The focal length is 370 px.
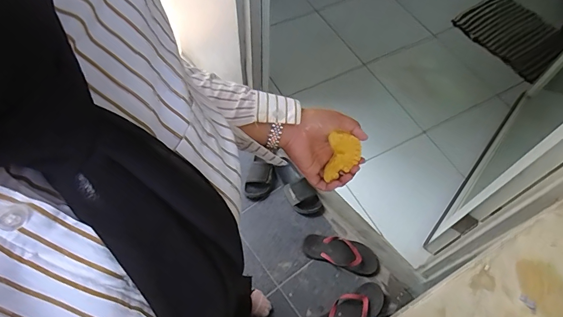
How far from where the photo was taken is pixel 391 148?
1506 mm

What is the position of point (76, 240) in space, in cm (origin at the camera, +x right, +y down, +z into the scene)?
(-10.3, 4.1, 18.6)

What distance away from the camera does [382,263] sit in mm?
1257

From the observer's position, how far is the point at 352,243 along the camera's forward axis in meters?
1.279

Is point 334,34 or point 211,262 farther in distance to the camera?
point 334,34

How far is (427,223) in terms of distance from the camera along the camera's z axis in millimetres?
1434

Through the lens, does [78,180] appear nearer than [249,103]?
Yes

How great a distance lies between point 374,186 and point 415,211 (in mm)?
192

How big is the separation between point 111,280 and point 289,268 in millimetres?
1135

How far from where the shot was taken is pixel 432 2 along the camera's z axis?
176.4 cm

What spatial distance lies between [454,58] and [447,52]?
42mm

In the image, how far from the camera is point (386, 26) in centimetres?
185.6

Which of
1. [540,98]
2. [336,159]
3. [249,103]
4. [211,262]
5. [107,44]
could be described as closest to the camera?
[107,44]

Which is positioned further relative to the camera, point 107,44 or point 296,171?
point 296,171

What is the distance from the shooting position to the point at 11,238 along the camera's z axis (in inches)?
6.61

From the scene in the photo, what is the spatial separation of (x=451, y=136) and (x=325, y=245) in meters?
0.637

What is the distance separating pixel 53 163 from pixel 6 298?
0.065 metres

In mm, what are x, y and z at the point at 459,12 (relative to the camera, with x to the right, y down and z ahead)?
(817, -672, 1702)

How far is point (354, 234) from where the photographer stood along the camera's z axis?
4.328 ft

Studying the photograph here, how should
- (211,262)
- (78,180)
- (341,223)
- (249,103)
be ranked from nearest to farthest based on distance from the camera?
(78,180) → (211,262) → (249,103) → (341,223)

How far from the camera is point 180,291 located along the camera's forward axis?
0.215m

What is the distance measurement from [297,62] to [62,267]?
173.8 cm

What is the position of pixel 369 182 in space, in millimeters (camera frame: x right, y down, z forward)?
(374, 100, 1568)
